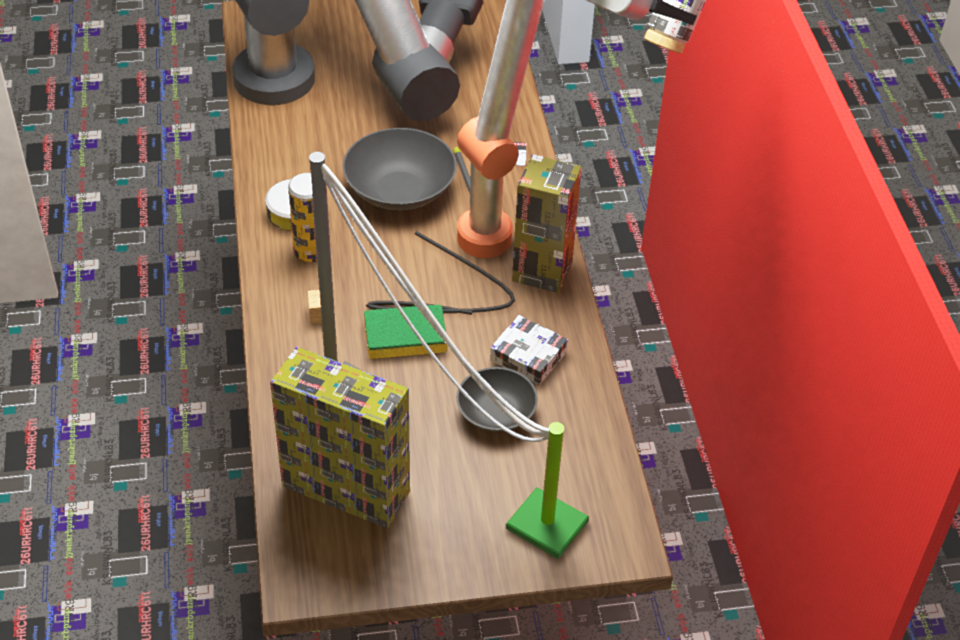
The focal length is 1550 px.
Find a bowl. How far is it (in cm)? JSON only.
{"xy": [399, 168], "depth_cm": 241.2}
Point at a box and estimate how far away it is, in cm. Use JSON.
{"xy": [545, 223], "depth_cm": 215.3}
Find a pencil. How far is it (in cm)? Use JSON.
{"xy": [462, 167], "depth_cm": 241.0}
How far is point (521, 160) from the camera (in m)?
2.438
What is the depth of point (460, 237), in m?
2.283
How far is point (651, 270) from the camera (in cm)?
326.1
